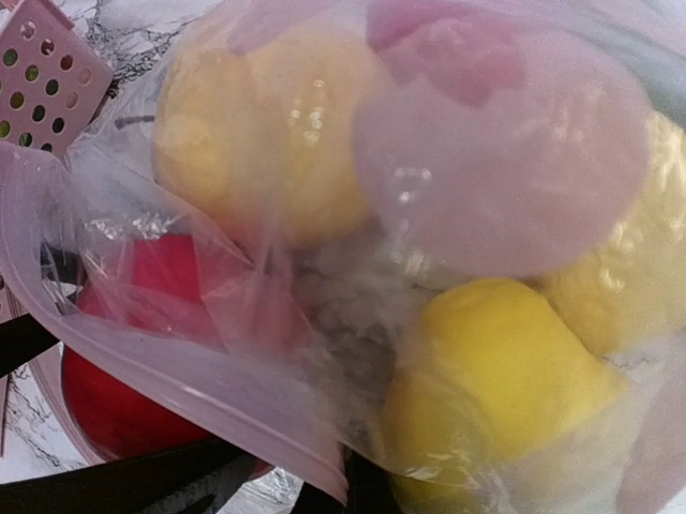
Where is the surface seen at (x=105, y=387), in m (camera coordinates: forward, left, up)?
(0.064, 0.048, -0.028)

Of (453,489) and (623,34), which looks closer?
(453,489)

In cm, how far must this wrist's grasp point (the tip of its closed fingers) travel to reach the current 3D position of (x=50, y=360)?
16.7

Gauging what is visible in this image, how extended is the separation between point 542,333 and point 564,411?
0.061 ft

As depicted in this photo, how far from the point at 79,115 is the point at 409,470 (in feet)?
0.715

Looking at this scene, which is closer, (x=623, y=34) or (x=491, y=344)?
(x=491, y=344)

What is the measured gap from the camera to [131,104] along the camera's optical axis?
0.557 feet

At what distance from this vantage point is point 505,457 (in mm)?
62

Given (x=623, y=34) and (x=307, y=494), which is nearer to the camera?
(x=307, y=494)

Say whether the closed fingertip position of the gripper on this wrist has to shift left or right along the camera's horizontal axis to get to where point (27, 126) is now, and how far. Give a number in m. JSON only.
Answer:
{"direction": "left", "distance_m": 0.152}

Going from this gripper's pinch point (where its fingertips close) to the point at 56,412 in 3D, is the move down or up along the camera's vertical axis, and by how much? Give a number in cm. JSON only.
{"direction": "down", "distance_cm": 3.5}

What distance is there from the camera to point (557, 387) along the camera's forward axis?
66 mm

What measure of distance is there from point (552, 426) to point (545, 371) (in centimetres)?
1.2

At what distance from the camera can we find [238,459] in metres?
0.064

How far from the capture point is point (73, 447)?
0.471 feet

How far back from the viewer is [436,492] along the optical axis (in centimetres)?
6.3

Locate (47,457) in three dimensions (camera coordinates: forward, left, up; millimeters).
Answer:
(145, 166, -118)

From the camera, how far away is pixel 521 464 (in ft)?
0.201

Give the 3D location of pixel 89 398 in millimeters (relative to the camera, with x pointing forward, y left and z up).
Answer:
(63, 53, -31)

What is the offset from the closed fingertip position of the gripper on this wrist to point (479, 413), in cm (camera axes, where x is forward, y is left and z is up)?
(-2.7, -2.7, 1.9)

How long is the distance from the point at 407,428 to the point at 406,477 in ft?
0.034

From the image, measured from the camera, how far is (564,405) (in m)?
0.064

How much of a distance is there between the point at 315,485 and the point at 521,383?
0.152 ft

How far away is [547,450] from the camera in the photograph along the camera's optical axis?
61 mm
